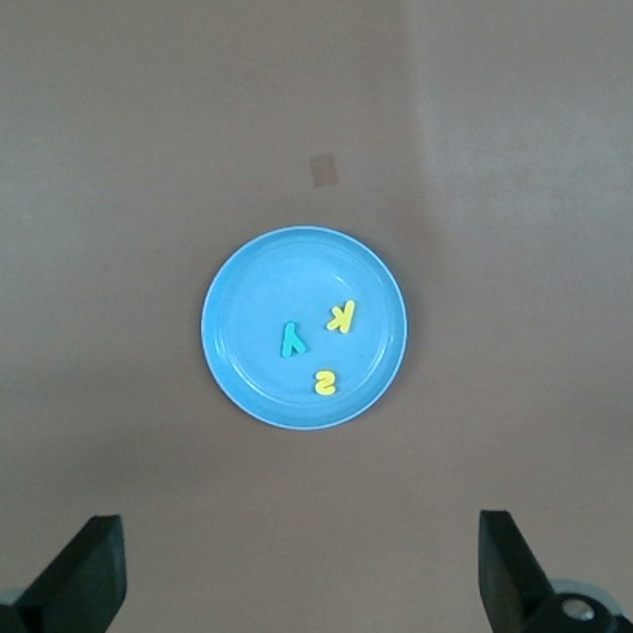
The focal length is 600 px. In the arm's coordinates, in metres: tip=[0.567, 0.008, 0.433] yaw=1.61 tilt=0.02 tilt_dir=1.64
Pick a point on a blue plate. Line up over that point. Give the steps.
Blue plate: at (311, 376)
Going straight down, the gripper lands at: (324, 322)
Offset right in the image ≈ -0.013 m
Offset up in the image ≈ -0.055 m
Image right, in the arm's axes = (cos(yaw), sin(yaw)) = (cos(1.61), sin(1.61)) = (-0.039, 0.999)
Image up, in the arm's axes = (-sin(yaw), cos(yaw)) = (-0.999, -0.039)
Move = offset right · image right + offset up · image up = -0.013 · (-0.039, 0.999) + (-0.055) · (-0.999, -0.039) = (0.055, -0.011) m
Target = tip + move = (0.567, 0.008) + (0.055, -0.011) = (0.622, -0.003) m
Distance to move = √(0.055² + (-0.011)²) = 0.056 m
Lined up before the move (within 0.02 m)? 0.056 ≥ 0.02, so no
